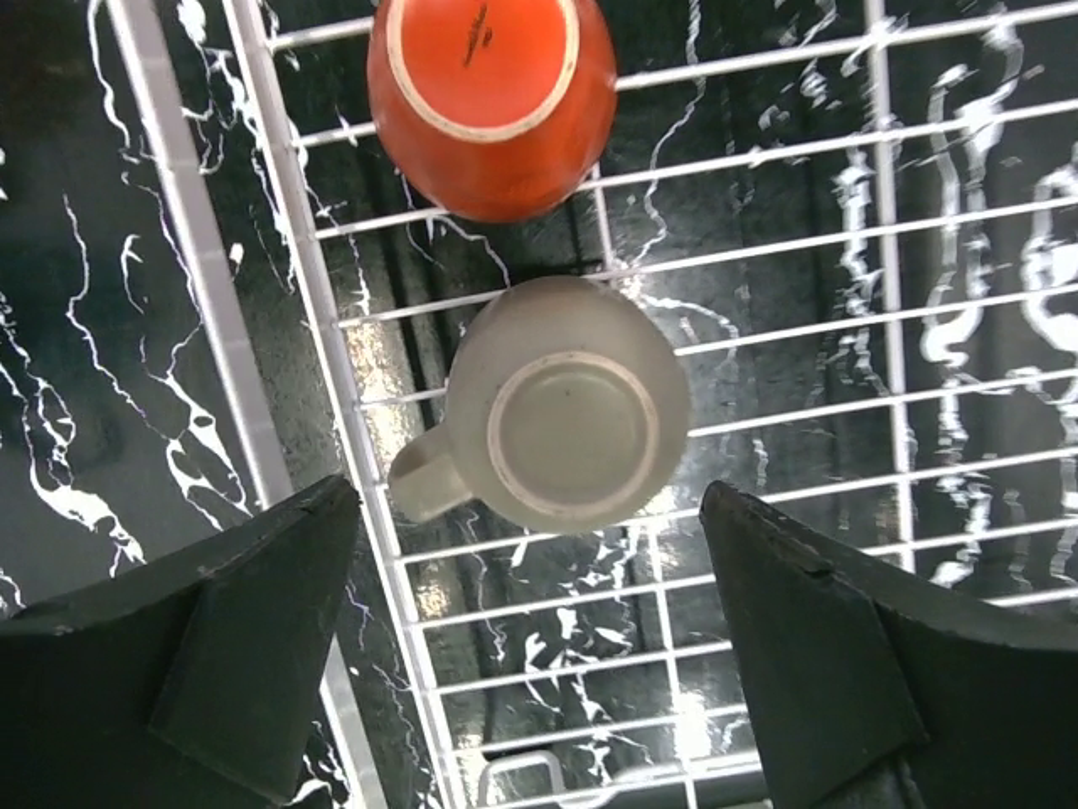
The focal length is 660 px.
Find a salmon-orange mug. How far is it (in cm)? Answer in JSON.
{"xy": [492, 91], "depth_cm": 13.1}
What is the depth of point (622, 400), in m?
0.149
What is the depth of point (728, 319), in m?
0.244
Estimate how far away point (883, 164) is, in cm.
23.1
